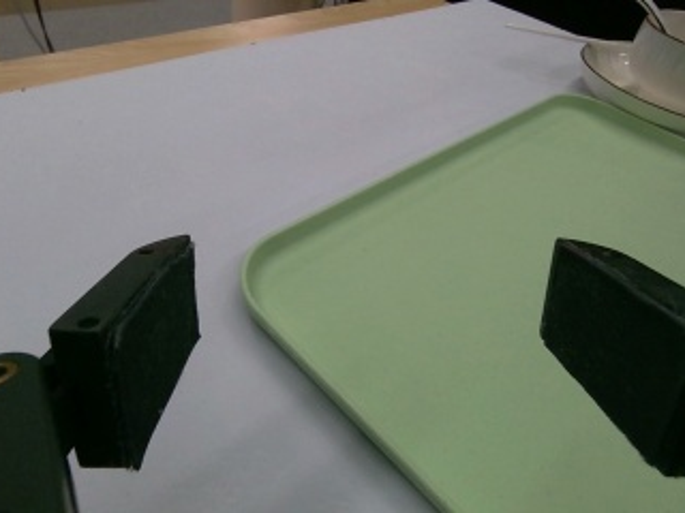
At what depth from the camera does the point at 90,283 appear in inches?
8.31

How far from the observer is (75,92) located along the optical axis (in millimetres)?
329

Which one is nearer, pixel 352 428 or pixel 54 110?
pixel 352 428

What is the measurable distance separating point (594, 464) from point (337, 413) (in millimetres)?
102

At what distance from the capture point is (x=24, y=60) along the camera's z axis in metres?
0.374

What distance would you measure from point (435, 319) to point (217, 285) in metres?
0.106

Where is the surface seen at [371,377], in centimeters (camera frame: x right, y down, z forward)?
(1.2, 5.1, 19.5)

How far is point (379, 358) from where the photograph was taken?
20.3 cm

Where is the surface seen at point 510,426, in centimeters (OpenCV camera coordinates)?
(6.8, 6.9, 19.0)

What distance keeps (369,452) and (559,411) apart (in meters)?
0.085

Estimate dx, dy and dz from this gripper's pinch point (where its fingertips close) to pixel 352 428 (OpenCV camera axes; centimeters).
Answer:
(-0.1, 5.9, 6.6)

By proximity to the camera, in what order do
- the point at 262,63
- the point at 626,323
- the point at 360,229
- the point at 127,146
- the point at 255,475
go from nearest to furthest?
the point at 626,323 < the point at 255,475 < the point at 360,229 < the point at 127,146 < the point at 262,63

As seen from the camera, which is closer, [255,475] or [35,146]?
[255,475]

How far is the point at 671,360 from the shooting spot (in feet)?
0.236

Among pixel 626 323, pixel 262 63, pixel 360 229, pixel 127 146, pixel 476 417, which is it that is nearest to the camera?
pixel 626 323

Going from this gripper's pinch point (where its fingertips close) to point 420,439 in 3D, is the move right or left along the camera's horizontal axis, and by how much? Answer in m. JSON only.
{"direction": "right", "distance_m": 0.025}

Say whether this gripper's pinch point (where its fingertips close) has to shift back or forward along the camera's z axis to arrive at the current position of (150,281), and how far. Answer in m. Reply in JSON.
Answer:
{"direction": "back", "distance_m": 0.037}

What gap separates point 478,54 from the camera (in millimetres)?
492

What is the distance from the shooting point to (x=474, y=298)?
0.237 m

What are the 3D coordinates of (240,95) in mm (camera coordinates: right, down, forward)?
(-79, -126, 359)

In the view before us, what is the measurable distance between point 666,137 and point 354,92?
256 millimetres

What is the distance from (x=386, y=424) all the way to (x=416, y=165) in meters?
0.172

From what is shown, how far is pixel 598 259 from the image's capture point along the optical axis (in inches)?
3.50

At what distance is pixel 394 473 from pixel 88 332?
13.9cm

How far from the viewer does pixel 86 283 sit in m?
0.211

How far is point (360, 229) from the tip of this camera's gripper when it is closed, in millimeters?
148

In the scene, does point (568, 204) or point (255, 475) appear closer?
point (255, 475)
